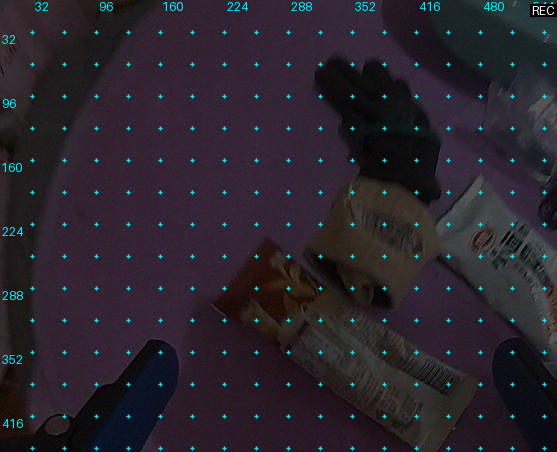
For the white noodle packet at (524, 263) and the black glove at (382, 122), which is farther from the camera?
the black glove
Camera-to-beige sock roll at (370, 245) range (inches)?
roughly 7.8 in
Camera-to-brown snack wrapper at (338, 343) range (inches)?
roughly 8.0 in
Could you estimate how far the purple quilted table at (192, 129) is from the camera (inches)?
roughly 12.0 in
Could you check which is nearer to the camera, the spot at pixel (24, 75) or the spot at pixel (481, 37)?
the spot at pixel (481, 37)
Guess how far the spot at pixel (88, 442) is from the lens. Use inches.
roughly 2.6 in
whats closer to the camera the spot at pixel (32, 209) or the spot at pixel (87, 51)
the spot at pixel (32, 209)
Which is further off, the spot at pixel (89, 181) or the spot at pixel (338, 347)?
the spot at pixel (89, 181)
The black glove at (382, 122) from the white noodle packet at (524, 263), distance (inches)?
roughly 5.3 in
